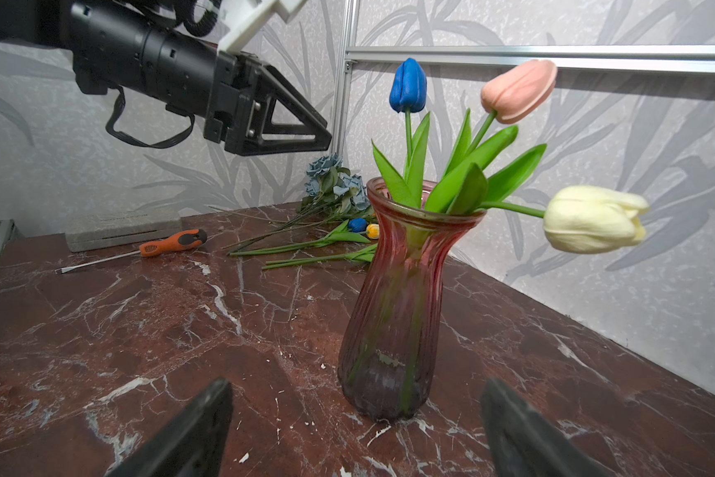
Is the list [the pink tulip at [516, 92], the vase] already sorted by image x from largest to smallest, with x growing rightward? -> yes
Suppose the vase gets carried past the cream tulip at [590, 218] to its far side. Would it go right or left across the image? -> right
If a portrait-mode effect kept the foreground crisp and blurred the background, which of the cream tulip at [590, 218] or the vase would end up blurrier? -> the vase
